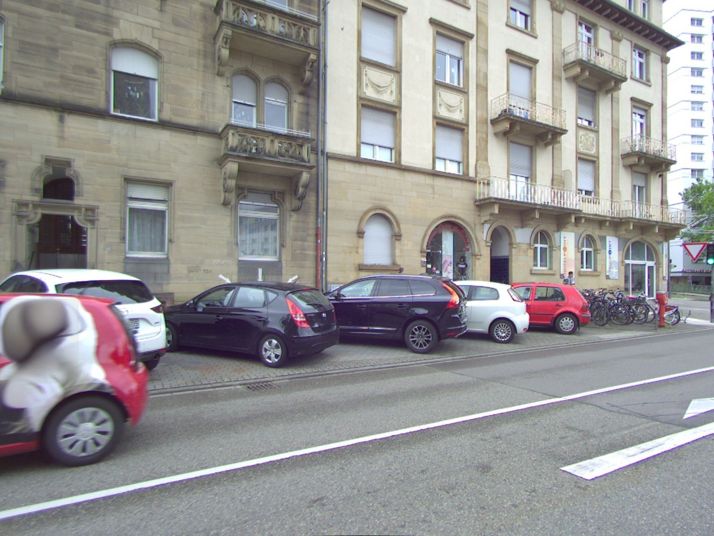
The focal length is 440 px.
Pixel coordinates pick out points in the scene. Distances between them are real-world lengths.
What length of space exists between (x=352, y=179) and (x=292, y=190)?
2496mm

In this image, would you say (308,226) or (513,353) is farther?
(308,226)

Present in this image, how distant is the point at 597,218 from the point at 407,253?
12568 mm

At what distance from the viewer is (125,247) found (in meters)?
12.6

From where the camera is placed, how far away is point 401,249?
16.9 m

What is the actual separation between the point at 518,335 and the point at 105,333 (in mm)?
10257

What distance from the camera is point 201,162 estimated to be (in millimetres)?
13301

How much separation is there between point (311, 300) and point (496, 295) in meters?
4.94

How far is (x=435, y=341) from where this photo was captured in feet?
34.9

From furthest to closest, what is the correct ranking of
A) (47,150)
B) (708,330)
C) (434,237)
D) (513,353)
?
(434,237), (708,330), (47,150), (513,353)

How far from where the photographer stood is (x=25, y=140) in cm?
1125

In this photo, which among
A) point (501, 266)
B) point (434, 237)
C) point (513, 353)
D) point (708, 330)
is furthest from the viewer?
point (434, 237)

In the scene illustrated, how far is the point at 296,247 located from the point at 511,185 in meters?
9.74

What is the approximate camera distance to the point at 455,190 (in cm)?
1826

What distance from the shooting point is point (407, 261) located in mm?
16950

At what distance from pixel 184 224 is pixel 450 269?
12104 millimetres

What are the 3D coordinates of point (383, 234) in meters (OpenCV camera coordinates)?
(1.03, -1.22, 16.72)

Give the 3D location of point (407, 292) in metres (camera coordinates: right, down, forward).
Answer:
(1.13, 0.53, 9.79)

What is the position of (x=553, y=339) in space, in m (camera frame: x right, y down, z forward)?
(5.09, 1.79, 11.27)

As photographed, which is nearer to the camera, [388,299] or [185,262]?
[388,299]

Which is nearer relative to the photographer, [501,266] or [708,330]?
[708,330]

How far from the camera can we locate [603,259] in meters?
23.4

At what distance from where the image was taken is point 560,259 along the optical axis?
21557mm
